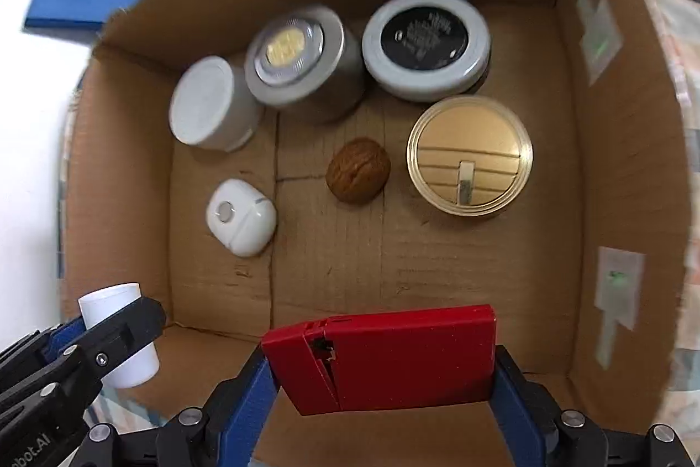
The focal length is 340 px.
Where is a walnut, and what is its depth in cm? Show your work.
Position in the image: (357, 174)
Endpoints: (337, 197), (380, 145)
Apparent size = √((380 - 337)² + (197 - 145)²) = 67 px
Physical size ≈ 4.0 cm
Distance = focal length × physical size / apparent size = 340 × 4.0 / 67 = 20.3 cm
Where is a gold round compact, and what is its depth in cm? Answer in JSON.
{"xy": [470, 154], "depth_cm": 15.9}
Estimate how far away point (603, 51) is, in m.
0.11
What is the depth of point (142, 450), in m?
0.06
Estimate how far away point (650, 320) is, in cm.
9.0
